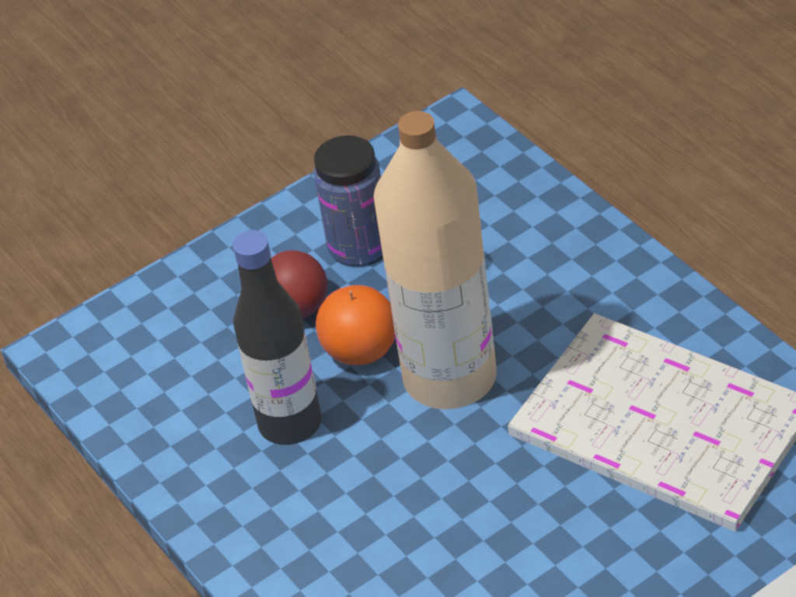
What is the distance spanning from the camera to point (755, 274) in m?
2.882

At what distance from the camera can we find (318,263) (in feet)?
6.575

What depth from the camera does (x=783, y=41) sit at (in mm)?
3214

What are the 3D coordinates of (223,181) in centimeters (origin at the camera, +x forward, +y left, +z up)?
(312.9, 26.0, 17.4)

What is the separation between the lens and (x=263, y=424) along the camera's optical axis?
1.908 meters

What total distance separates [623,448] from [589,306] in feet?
0.619

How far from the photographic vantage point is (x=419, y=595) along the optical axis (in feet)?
5.862

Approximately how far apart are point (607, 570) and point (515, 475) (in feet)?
0.433

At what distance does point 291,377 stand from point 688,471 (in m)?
0.357

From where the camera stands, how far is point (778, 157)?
9.968ft

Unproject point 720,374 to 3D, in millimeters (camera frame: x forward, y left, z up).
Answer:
(1904, -291, -69)

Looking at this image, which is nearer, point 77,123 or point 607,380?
point 607,380

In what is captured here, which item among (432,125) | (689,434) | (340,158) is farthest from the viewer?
(340,158)

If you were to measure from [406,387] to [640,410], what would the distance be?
0.717 ft

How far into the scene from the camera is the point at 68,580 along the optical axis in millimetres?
2645

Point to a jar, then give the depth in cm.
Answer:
[348,198], 199.7 cm

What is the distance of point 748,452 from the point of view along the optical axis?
1838 mm

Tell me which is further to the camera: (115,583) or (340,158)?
(115,583)
